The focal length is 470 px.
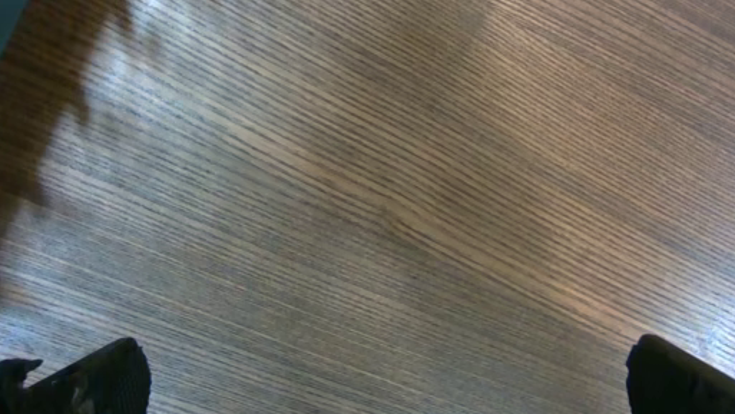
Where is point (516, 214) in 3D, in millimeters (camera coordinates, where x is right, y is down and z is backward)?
(63, 3, -194)

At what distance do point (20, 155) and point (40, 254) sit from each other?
0.123 ft

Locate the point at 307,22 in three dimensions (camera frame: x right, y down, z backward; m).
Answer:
(-0.023, -0.072, -0.181)

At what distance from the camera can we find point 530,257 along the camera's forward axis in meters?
0.20

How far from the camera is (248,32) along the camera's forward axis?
18.0cm

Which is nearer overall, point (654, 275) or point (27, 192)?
point (27, 192)

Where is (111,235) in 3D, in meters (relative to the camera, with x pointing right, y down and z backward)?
(-0.098, 0.011, -0.182)

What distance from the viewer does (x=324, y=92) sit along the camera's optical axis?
184 millimetres

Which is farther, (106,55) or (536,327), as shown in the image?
(536,327)

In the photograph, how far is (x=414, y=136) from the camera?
0.19m

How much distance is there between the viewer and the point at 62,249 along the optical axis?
18.0 centimetres

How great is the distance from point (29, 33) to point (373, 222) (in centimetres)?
14.5

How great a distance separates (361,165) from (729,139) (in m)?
0.17

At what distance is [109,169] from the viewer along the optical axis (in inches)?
7.07

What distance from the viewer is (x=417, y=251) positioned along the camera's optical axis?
0.629ft

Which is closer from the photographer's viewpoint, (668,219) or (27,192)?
(27,192)

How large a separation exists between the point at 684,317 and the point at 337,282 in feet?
0.52

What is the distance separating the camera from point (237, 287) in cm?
18.7

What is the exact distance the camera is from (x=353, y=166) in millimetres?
187

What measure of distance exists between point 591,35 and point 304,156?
13.1cm

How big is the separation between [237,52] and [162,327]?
0.363 feet
